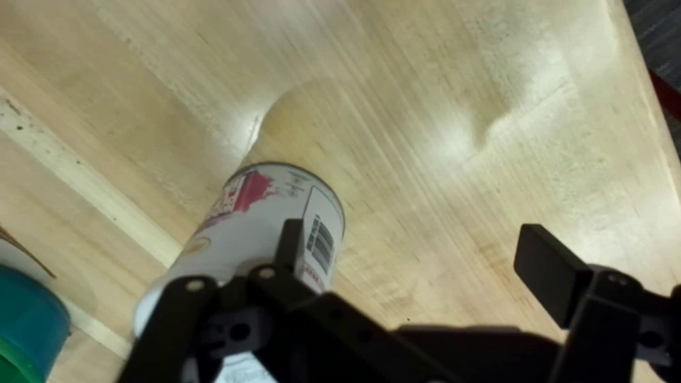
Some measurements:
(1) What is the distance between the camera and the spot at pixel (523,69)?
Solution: 16.7 cm
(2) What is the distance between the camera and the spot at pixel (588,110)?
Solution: 17.3 cm
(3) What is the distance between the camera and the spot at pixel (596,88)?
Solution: 16.7 cm
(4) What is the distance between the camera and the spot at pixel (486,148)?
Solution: 18.9 cm
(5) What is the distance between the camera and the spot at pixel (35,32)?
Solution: 18.7 cm
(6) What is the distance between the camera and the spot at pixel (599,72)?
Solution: 16.4 cm
